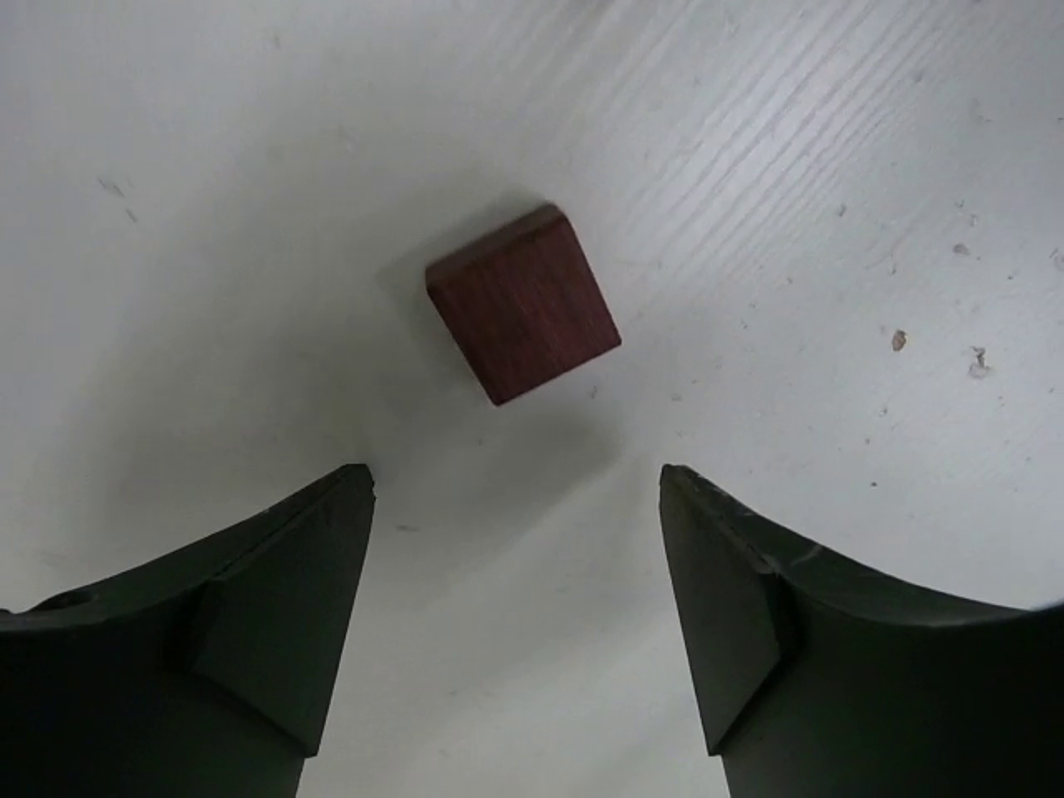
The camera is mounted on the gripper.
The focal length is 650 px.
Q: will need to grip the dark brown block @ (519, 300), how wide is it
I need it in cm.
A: 3.0
